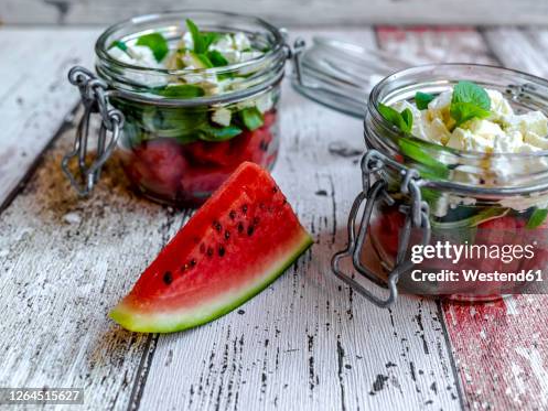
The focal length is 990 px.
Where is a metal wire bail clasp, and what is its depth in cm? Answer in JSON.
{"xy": [361, 233], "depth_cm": 41.5}
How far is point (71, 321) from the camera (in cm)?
42.6
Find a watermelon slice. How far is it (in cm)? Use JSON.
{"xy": [216, 257], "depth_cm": 43.3}
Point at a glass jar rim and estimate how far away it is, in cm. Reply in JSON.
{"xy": [473, 153], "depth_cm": 39.8}
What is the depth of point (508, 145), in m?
0.42
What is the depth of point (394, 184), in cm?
42.2
